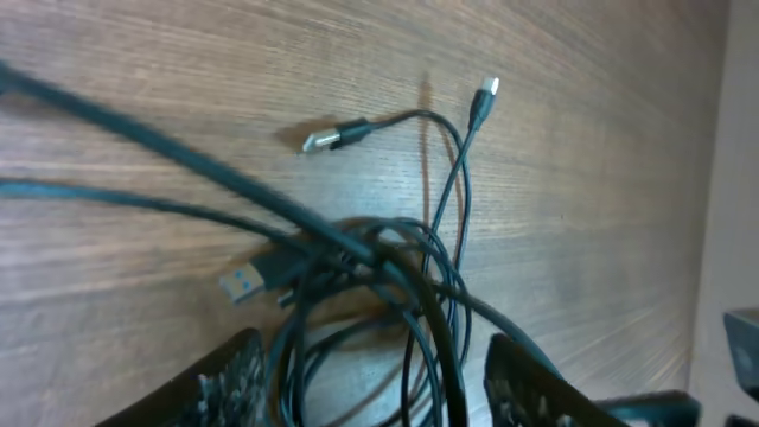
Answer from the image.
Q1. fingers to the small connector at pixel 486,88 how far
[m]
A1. 0.197 m.

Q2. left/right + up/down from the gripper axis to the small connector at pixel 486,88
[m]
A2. 0.067 m to the right, 0.037 m up.

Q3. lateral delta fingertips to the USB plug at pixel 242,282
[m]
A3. 0.054 m to the left.

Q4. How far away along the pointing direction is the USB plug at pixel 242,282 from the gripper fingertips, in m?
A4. 0.055 m.

